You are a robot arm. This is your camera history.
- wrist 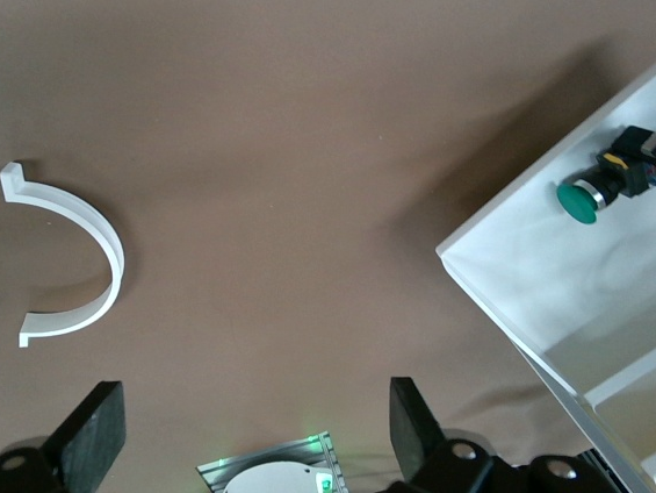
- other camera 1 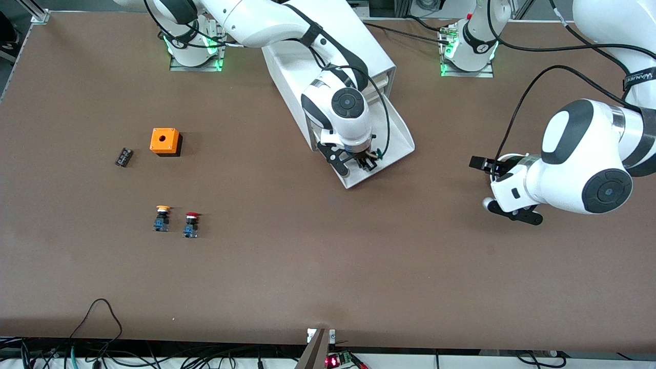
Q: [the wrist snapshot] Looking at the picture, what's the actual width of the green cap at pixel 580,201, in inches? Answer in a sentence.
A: I'd estimate 0.9 inches.
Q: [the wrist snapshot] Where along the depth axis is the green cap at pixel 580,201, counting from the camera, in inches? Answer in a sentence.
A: The green cap at pixel 580,201 sits about 13.9 inches away.
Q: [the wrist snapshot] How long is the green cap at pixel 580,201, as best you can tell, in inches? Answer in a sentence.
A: I'd say 1.5 inches.
